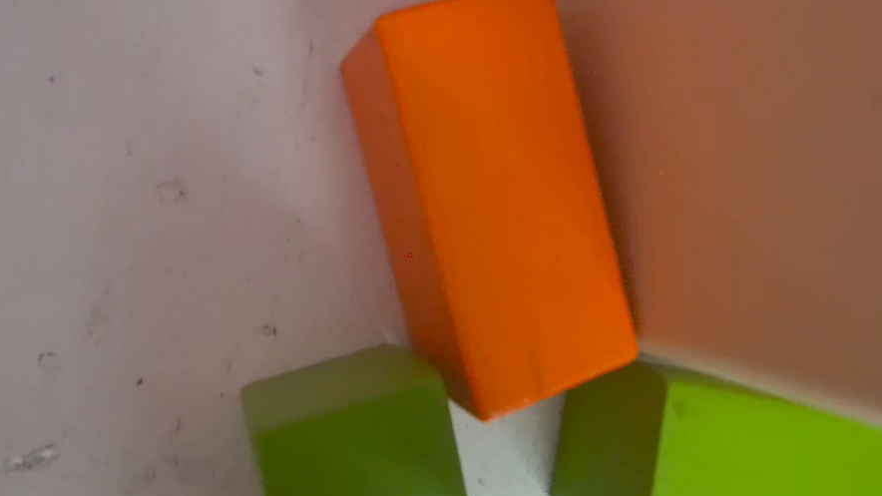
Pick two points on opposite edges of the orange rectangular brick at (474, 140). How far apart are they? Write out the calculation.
Actual size ≈ 5.9 cm
Edges: (439, 1), (539, 400)
Apparent size = √((539 − 439)² + (400 − 1)²) = 411 px
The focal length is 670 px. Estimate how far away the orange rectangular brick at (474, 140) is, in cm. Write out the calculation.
Distance from the camera = focal length × actual size ÷ apparent size = 670 × 5.9 ÷ 411 = 9.6 cm
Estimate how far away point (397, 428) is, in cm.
10.0
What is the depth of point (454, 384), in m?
0.109
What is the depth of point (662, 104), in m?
0.096
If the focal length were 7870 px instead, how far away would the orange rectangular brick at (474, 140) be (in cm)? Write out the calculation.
Distance from the camera = focal length × actual size ÷ apparent size = 7870 × 5.9 ÷ 411 = 113.0 cm
